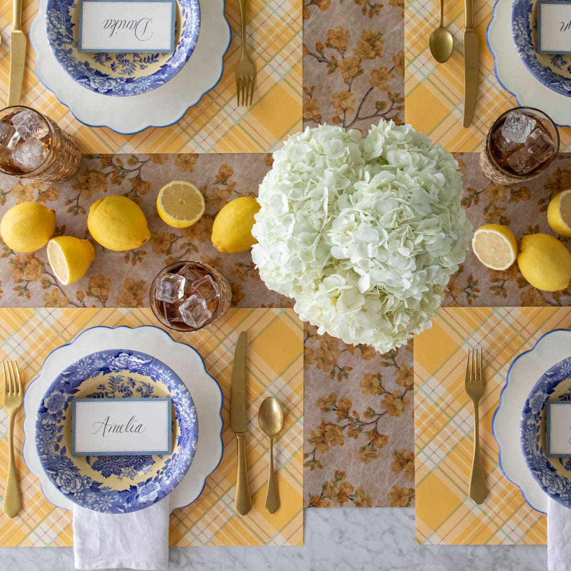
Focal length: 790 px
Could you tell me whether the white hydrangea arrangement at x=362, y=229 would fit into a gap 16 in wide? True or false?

True

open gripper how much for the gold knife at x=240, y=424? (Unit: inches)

Approximately 0.8 in

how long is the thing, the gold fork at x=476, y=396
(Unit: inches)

Approximately 8.5 in

